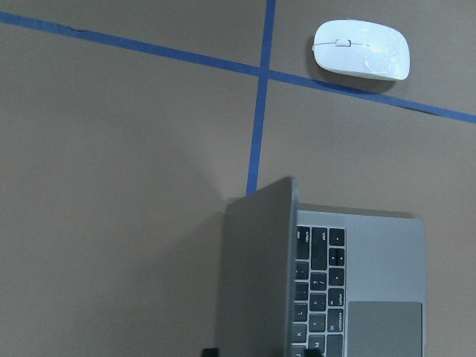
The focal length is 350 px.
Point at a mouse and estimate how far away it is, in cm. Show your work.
Position in the image: (351, 47)
Endpoints: (358, 75), (367, 21)
Span in the image = √((367 − 358)² + (75 − 21)²) = 55 px
Physical span ≈ 6.0 cm
Distance from the camera = focal length × physical span / span in the image = 350 × 6.0 / 55 = 38.2 cm
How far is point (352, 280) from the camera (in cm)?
33.5
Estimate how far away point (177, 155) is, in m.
0.322
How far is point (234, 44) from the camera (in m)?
0.350
